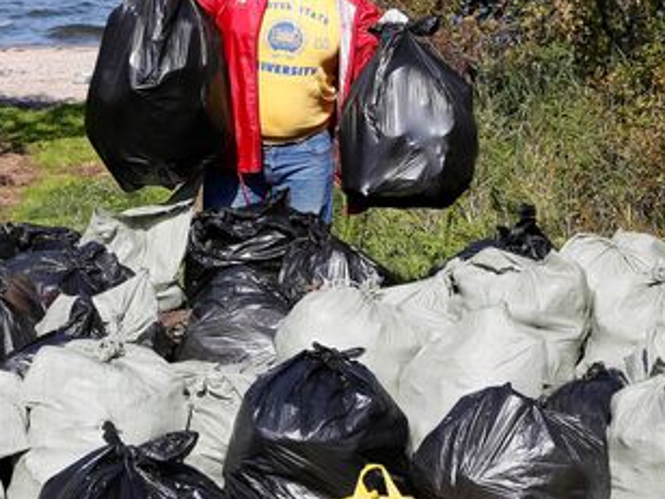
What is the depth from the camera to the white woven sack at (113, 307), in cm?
480.5
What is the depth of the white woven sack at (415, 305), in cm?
466.0
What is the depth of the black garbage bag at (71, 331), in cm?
469.3
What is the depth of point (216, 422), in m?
4.301
